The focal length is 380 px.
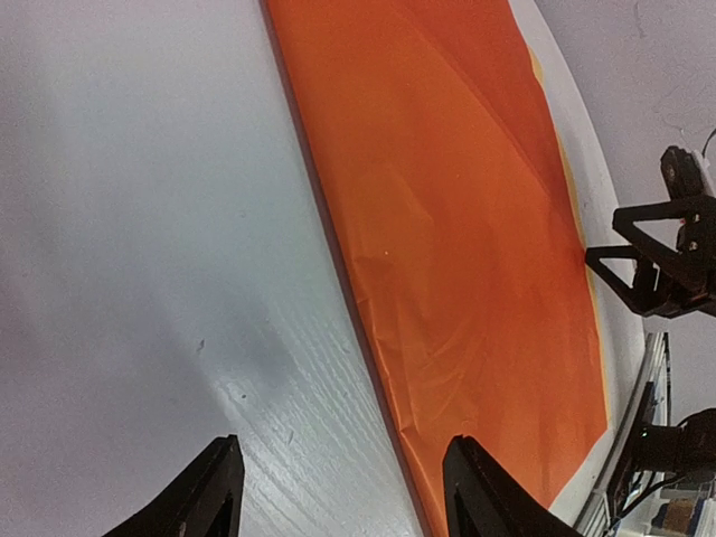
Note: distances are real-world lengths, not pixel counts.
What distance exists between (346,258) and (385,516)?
125 millimetres

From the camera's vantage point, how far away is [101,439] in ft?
0.317

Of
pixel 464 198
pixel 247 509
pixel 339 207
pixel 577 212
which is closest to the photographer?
pixel 247 509

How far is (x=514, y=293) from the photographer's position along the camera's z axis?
0.741 ft

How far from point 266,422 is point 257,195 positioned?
8.5 cm

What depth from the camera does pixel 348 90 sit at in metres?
0.167

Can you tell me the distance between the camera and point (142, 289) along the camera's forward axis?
0.112m

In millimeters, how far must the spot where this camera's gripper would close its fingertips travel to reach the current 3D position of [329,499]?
68

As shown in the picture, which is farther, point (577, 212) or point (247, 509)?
point (577, 212)

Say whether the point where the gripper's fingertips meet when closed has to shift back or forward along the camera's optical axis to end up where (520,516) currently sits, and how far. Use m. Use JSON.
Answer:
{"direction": "back", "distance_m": 0.039}

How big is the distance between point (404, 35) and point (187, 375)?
0.679 feet

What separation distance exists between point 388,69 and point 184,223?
132mm

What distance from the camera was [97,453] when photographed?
9.5 centimetres

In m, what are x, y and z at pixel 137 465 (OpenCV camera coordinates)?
(-0.071, 0.069, 0.102)

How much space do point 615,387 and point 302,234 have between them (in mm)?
416

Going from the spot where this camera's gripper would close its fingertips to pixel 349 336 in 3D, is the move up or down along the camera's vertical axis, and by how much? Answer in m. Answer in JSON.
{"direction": "up", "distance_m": 0.021}

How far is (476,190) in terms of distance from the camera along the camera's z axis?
212 millimetres

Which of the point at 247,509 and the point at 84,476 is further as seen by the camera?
the point at 247,509

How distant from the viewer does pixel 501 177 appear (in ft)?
0.761

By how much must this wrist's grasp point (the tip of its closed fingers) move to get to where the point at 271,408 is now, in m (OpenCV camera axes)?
(-0.029, 0.003, 0.038)

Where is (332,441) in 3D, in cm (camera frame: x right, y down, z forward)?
(-0.6, 7.4, 14.4)

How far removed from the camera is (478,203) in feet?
0.696

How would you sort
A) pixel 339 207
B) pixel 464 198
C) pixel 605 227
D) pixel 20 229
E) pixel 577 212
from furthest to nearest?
pixel 605 227 → pixel 577 212 → pixel 464 198 → pixel 339 207 → pixel 20 229

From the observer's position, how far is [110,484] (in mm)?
95

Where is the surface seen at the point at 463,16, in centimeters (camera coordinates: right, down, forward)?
(8.7, -18.6, 23.9)

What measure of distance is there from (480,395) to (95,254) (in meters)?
0.198

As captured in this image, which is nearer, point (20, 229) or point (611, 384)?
point (20, 229)
